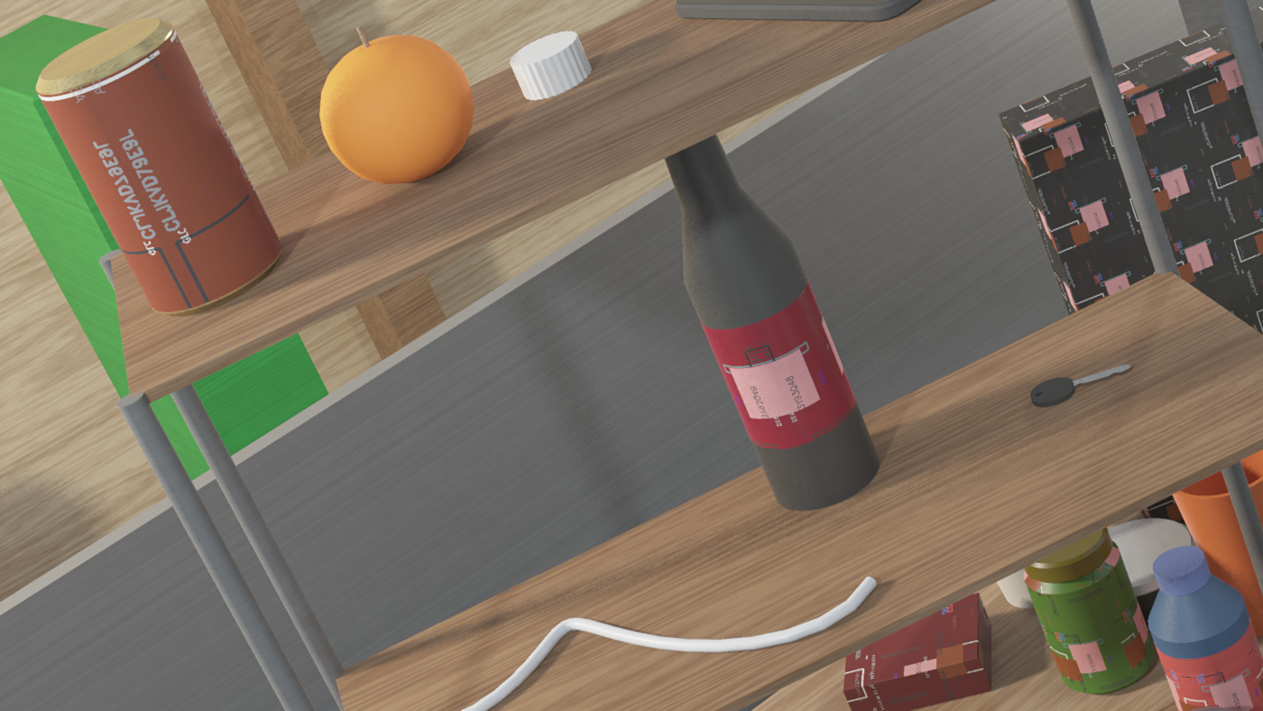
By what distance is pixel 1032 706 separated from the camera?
5.025 ft

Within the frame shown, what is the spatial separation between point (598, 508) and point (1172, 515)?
47.3cm

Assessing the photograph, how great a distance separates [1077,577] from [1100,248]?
218 mm

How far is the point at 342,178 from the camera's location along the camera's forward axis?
1.184 m

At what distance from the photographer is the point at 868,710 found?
5.187 feet

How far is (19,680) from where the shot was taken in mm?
1681

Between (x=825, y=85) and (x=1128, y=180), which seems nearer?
(x=1128, y=180)

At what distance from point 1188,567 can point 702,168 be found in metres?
0.388

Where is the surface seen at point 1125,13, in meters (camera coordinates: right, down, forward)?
(0.423, -0.294, 2.074)

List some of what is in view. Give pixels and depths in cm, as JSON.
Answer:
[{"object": "jar", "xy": [1091, 615], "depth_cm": 148.0}, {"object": "bottle", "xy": [1204, 635], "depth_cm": 137.3}]

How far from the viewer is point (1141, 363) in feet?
4.220

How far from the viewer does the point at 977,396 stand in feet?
4.340

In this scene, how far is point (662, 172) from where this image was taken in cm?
424.1

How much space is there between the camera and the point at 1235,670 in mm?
1384

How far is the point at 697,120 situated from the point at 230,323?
22.4 centimetres

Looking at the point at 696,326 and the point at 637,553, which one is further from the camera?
the point at 696,326

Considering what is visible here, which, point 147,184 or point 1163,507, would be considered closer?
point 147,184

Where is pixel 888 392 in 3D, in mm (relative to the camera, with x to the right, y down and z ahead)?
(214, 31, 2021)
